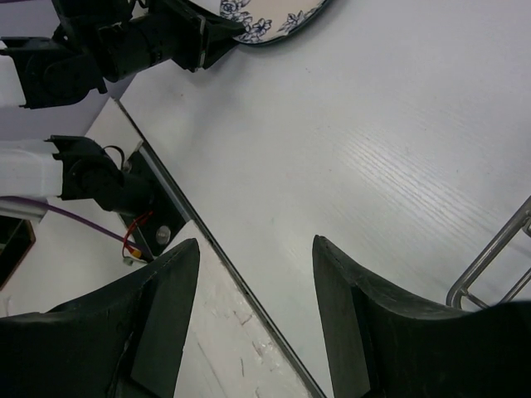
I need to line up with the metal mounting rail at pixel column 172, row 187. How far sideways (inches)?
About 5.4 in to the left.
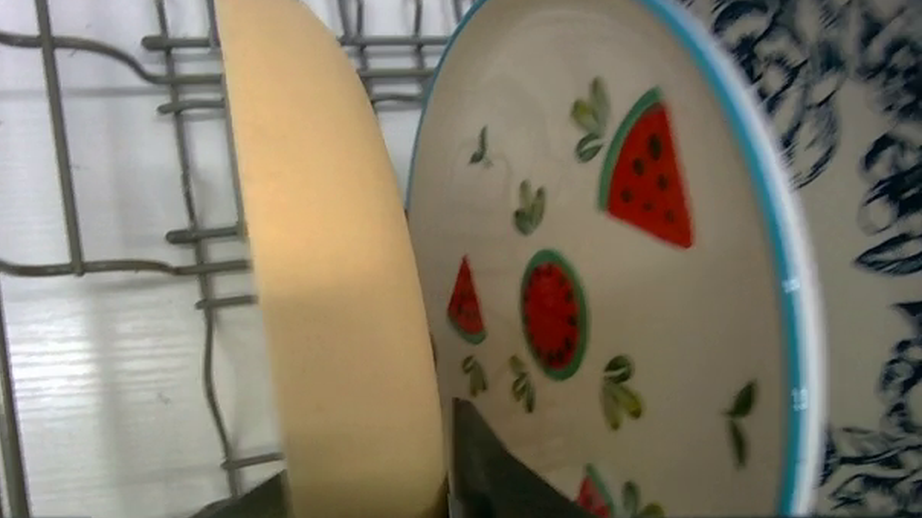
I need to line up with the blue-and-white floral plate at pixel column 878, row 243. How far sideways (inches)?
About 4.2 in to the right.
